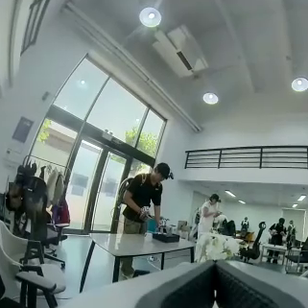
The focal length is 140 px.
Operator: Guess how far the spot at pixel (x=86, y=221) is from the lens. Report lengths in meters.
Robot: 3.46
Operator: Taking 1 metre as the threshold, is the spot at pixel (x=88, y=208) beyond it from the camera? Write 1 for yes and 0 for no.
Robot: 1
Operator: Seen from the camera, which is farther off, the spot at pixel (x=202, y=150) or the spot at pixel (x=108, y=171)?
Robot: spot at pixel (x=202, y=150)
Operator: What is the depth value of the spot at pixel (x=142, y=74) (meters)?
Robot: 4.35
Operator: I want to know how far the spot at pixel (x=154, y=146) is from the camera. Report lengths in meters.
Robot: 5.25
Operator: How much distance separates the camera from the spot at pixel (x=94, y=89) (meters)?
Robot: 4.05
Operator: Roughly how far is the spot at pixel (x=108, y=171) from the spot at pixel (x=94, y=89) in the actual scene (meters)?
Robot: 2.18
